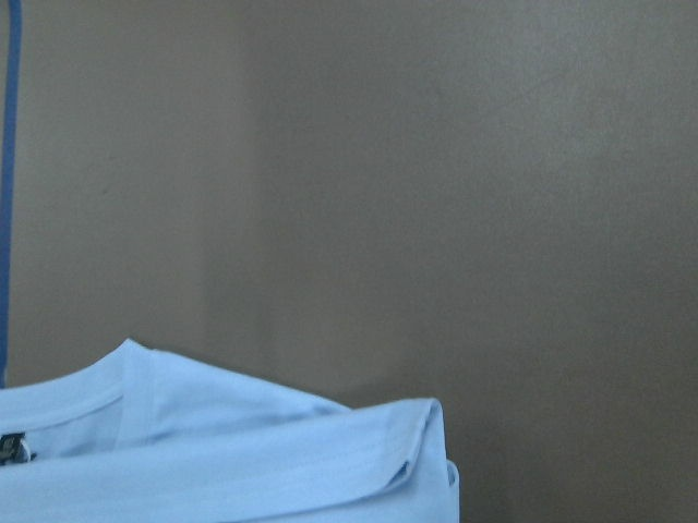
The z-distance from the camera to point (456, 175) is 0.241 m.
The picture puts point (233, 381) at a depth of 0.251 m.
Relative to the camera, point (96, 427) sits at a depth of 0.269 m.
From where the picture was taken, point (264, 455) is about 0.241 m away.
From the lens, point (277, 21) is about 0.284 m away.
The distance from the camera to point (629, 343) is 0.210 m.
